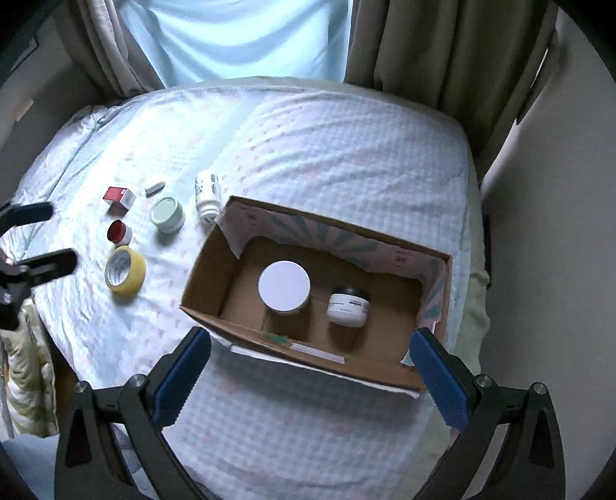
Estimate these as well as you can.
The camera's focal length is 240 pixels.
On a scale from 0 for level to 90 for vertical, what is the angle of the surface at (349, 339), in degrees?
0°
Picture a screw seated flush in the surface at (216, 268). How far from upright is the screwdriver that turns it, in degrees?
79°
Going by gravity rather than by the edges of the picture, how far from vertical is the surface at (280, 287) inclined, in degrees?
88°
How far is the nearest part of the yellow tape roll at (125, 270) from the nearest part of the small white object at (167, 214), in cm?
6.4 cm
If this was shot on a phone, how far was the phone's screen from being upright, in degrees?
66°
